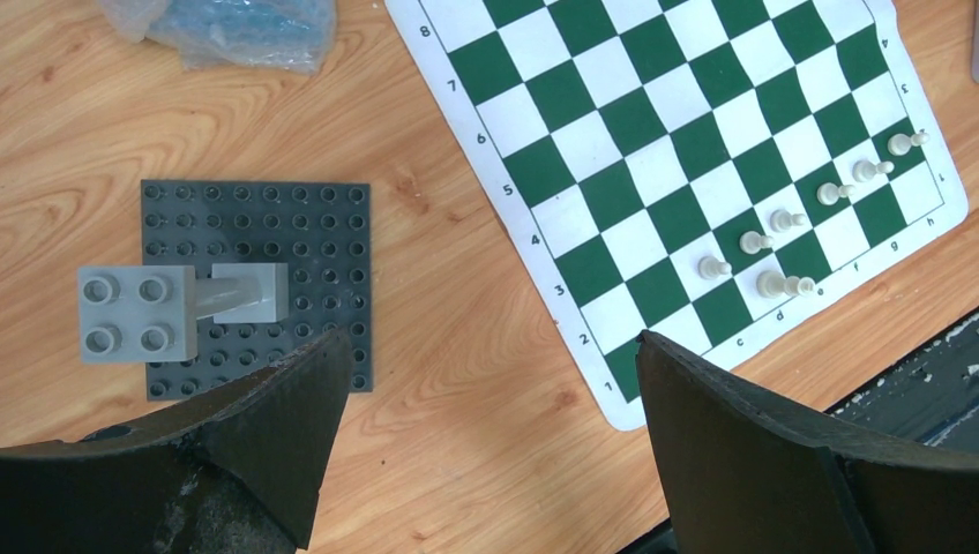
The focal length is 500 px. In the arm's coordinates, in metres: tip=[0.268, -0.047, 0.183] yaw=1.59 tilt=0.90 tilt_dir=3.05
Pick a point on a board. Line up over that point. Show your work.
Board: at (657, 120)
Where the gripper would land: (457, 309)
Offset right in the picture ≈ 0.135 m
Offset up in the picture ≈ 0.129 m
Picture right, in the arm's axes = (cos(yaw), sin(yaw)) = (cos(1.59), sin(1.59)) = (-0.019, 1.000)
Picture up, in the arm's axes = (-sin(yaw), cos(yaw)) = (-1.000, -0.019)
Move = offset right * picture right + offset up * picture up = 0.135 * (-0.019, 1.000) + 0.129 * (-1.000, -0.019) = (-0.132, 0.133) m
New position = tip + move = (0.268, -0.047) + (-0.132, 0.133) = (0.136, 0.086) m
Distance to move = sqrt((-0.132)^2 + 0.133^2) = 0.187 m
Lined up before moving (within 0.02 m)? 0.187 >= 0.02, so no
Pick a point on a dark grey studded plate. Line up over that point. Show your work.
Dark grey studded plate: at (297, 224)
Where the gripper would land: (457, 309)
Offset right in the picture ≈ -0.096 m
Offset up in the picture ≈ 0.051 m
Picture right, in the arm's axes = (cos(yaw), sin(yaw)) = (cos(1.59), sin(1.59)) = (-0.019, 1.000)
Picture up, in the arm's axes = (-sin(yaw), cos(yaw)) = (-1.000, -0.019)
Move = offset right * picture right + offset up * picture up = -0.096 * (-0.019, 1.000) + 0.051 * (-1.000, -0.019) = (-0.049, -0.097) m
New position = tip + move = (0.268, -0.047) + (-0.049, -0.097) = (0.219, -0.144) m
Distance to move = sqrt((-0.049)^2 + (-0.097)^2) = 0.109 m
Lined up before moving (within 0.02 m)? 0.109 >= 0.02, so no
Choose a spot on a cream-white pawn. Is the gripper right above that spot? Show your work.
Cream-white pawn: at (902, 143)
Where the gripper would land: (457, 309)
Offset right in the picture ≈ 0.327 m
Offset up in the picture ≈ 0.124 m
Picture right, in the arm's axes = (cos(yaw), sin(yaw)) = (cos(1.59), sin(1.59)) = (-0.019, 1.000)
Picture up, in the arm's axes = (-sin(yaw), cos(yaw)) = (-1.000, -0.019)
Move = offset right * picture right + offset up * picture up = 0.327 * (-0.019, 1.000) + 0.124 * (-1.000, -0.019) = (-0.130, 0.325) m
New position = tip + move = (0.268, -0.047) + (-0.130, 0.325) = (0.138, 0.278) m
Distance to move = sqrt((-0.130)^2 + 0.325^2) = 0.350 m
Lined up (within 0.02 m)? 0.350 >= 0.02, so no
